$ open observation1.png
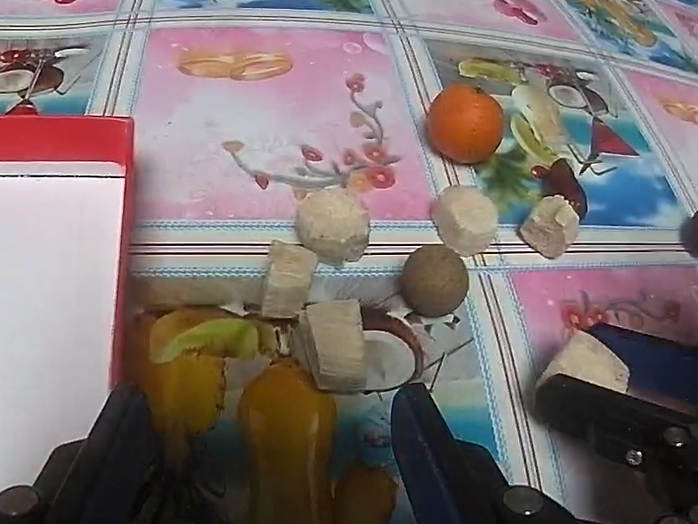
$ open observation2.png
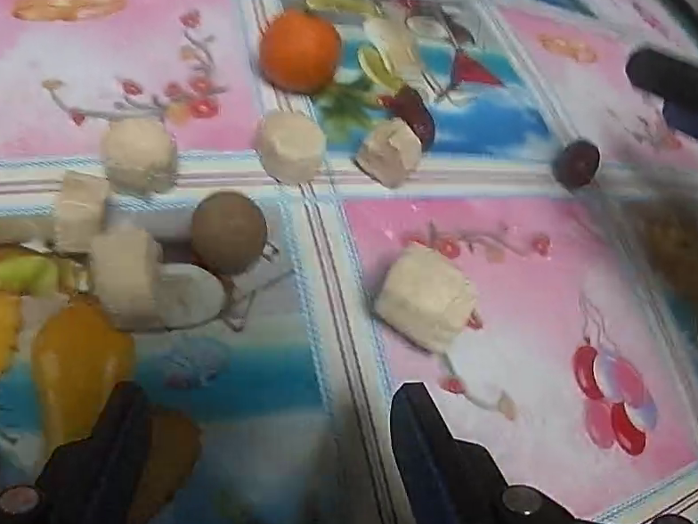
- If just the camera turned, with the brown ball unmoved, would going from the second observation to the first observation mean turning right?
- no
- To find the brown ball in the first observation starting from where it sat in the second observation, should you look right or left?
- right
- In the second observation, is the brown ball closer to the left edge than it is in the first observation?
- yes
